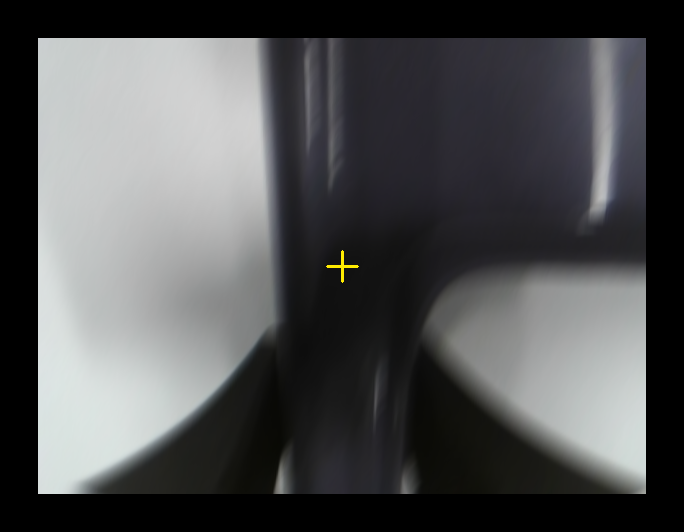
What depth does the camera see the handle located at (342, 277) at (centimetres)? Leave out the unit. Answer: 12.5
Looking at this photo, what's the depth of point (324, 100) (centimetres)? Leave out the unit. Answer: 11.1
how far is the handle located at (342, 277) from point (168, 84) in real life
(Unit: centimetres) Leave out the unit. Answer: 6.4
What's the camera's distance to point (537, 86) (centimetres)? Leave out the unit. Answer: 11.2
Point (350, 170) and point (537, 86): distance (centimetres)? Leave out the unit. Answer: 4.8
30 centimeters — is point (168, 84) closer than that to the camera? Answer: yes
